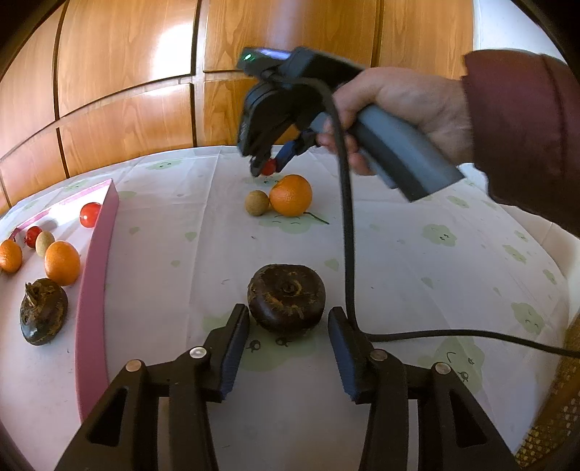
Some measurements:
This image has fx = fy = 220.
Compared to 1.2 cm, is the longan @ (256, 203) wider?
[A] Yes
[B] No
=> [A]
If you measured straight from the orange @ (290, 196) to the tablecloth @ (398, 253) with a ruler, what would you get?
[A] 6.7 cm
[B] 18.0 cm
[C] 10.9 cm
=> [C]
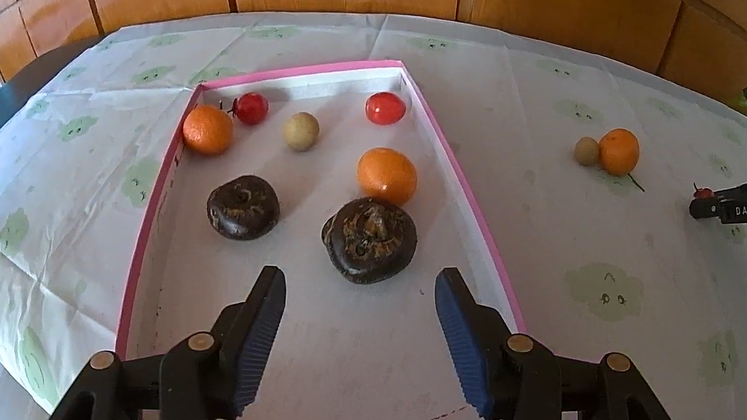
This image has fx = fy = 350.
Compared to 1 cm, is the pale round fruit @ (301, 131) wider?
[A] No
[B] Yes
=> [B]
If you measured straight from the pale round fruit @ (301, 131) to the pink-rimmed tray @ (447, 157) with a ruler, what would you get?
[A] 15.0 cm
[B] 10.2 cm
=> [B]
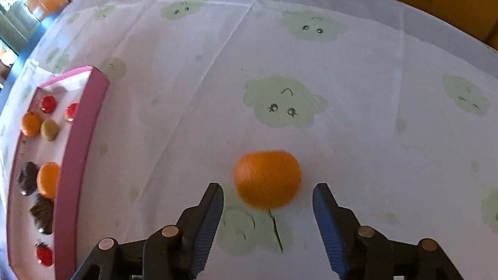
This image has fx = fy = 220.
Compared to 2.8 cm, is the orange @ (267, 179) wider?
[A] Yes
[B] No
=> [A]
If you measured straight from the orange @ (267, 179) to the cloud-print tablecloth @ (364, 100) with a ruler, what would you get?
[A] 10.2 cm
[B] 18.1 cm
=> [A]
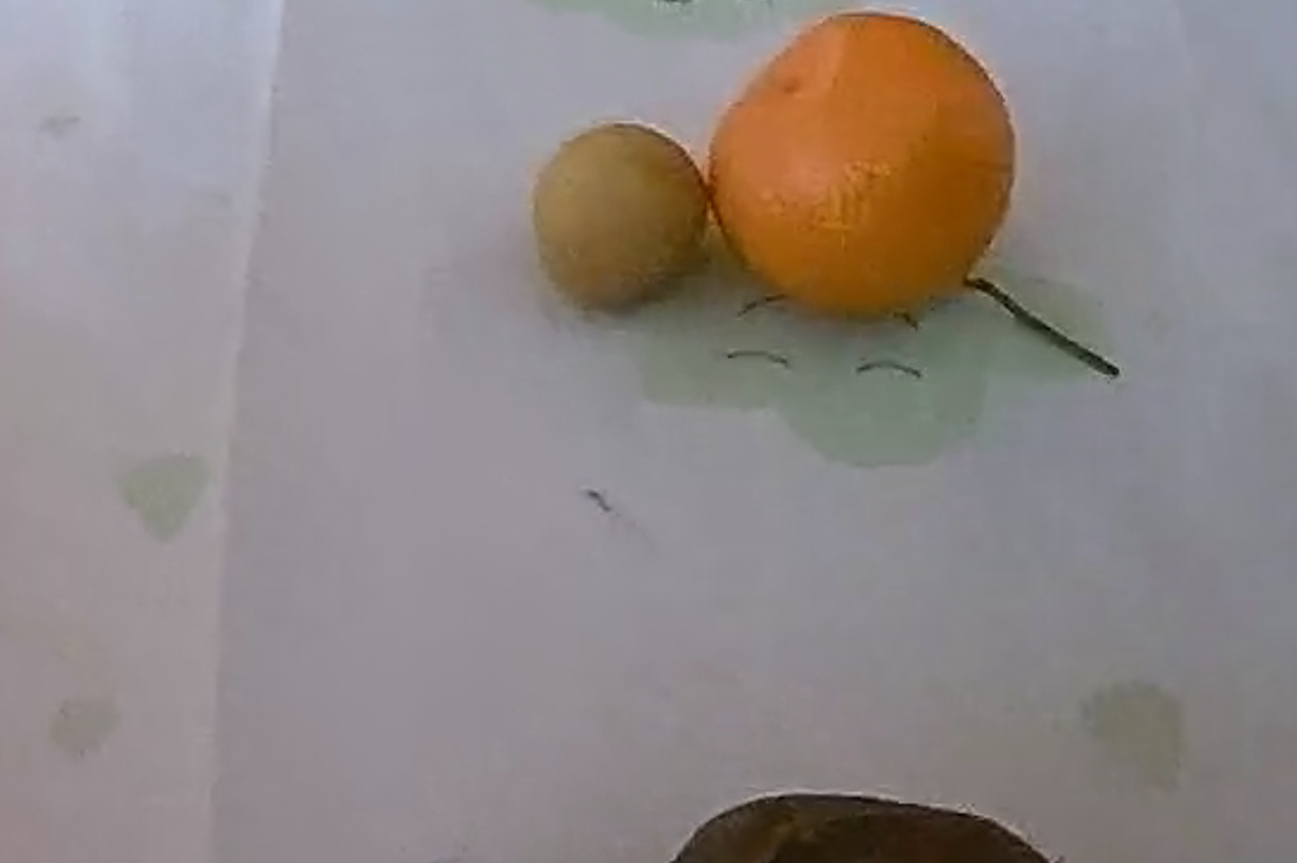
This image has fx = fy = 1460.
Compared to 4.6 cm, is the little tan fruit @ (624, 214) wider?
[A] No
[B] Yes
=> [A]
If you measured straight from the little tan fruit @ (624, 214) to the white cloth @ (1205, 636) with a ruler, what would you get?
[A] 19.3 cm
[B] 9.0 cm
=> [B]
